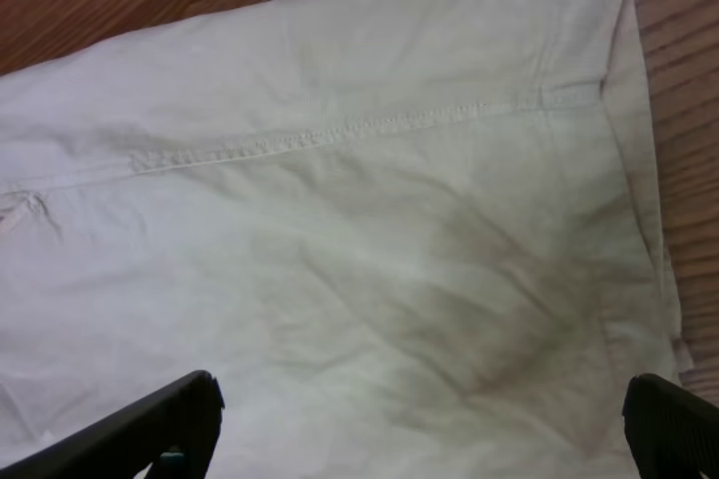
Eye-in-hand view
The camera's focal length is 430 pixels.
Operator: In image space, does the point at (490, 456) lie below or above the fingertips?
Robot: below
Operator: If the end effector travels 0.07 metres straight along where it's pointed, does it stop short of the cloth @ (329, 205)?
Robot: yep
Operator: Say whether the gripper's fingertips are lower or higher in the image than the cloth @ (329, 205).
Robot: lower
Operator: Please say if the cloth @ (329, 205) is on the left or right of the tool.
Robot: left
